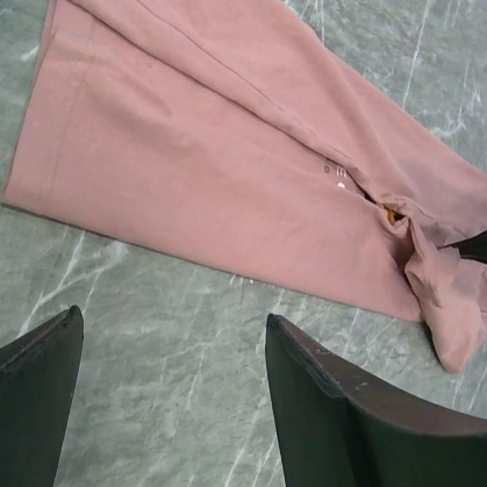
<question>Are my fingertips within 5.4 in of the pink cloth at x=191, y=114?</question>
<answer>no</answer>
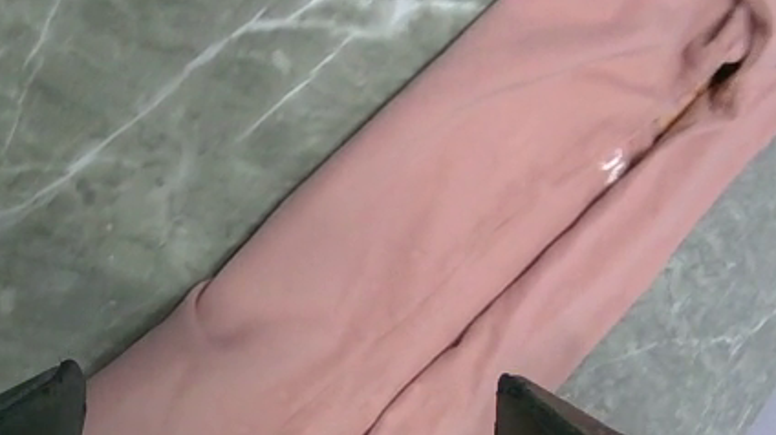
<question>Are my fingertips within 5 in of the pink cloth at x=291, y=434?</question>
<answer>no</answer>
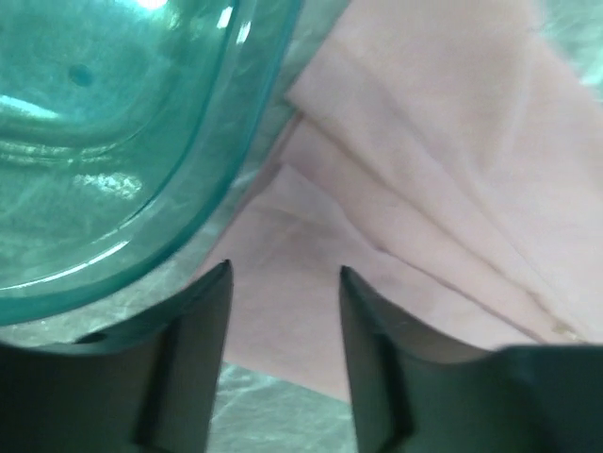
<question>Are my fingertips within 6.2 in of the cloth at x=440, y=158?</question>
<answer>yes</answer>
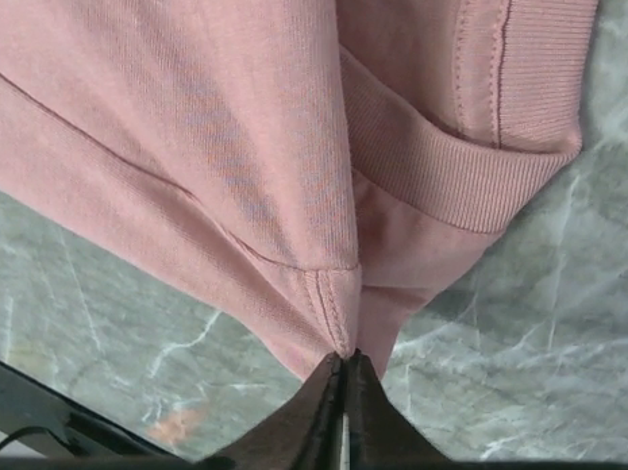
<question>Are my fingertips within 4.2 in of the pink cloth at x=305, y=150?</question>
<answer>yes</answer>
